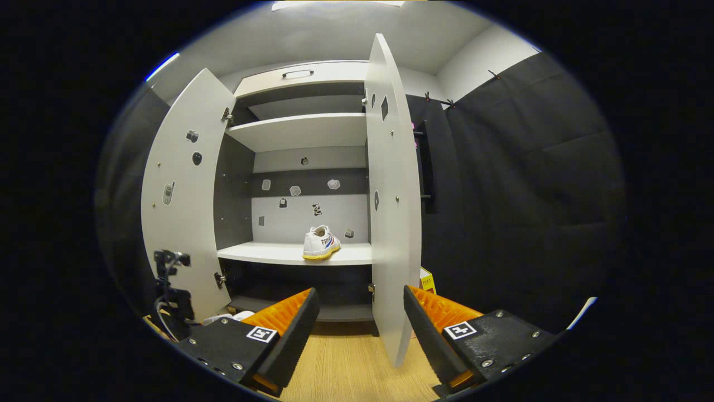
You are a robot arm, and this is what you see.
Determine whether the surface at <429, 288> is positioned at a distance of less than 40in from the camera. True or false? True.
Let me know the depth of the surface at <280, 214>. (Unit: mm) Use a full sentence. The surface at <280, 214> has a depth from the camera of 716mm.
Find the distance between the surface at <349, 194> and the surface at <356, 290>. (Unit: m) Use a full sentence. The distance separating the surface at <349, 194> and the surface at <356, 290> is roughly 0.440m.
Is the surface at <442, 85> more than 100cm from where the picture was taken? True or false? True.
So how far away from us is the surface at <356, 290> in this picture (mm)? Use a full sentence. The z-distance from the camera to the surface at <356, 290> is 590mm.
